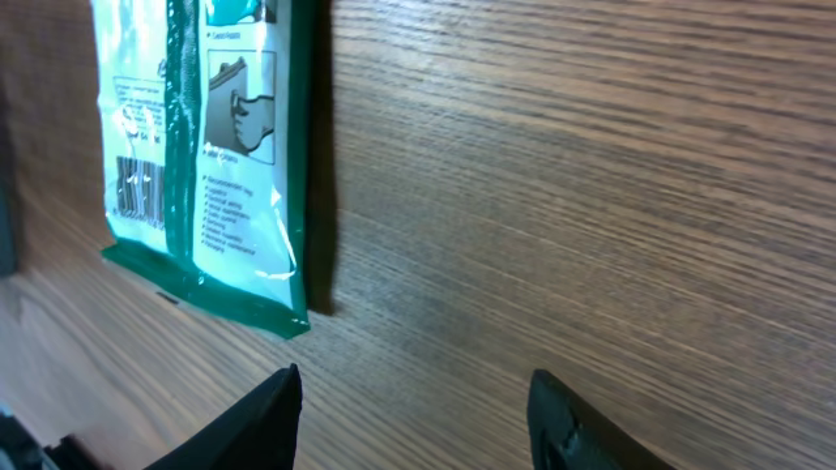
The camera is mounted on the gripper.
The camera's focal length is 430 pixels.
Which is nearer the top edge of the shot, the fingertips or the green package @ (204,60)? the green package @ (204,60)
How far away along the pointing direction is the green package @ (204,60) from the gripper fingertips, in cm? ~11 cm
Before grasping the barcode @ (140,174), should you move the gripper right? no
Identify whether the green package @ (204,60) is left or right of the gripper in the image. left
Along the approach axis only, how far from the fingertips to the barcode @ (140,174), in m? ~0.12 m
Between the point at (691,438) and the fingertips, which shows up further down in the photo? the point at (691,438)
